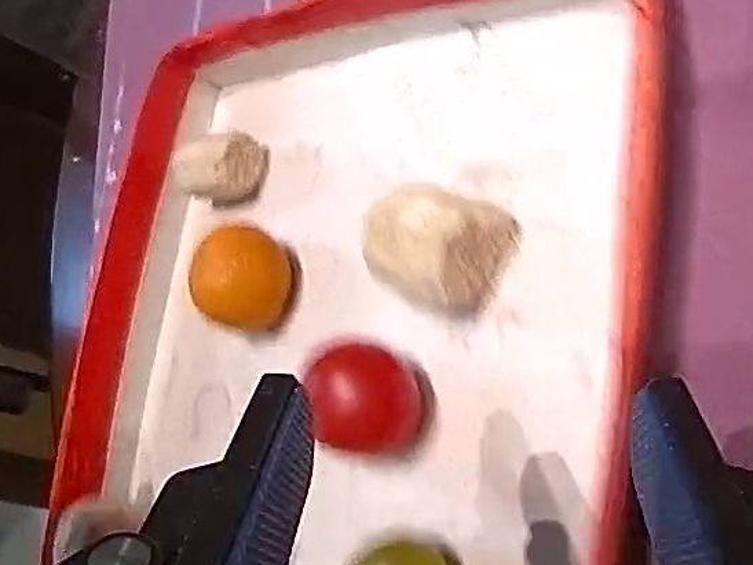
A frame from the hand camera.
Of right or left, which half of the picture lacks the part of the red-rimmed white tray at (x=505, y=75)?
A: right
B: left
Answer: B: left
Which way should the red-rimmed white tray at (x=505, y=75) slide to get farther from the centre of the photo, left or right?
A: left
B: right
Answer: B: right
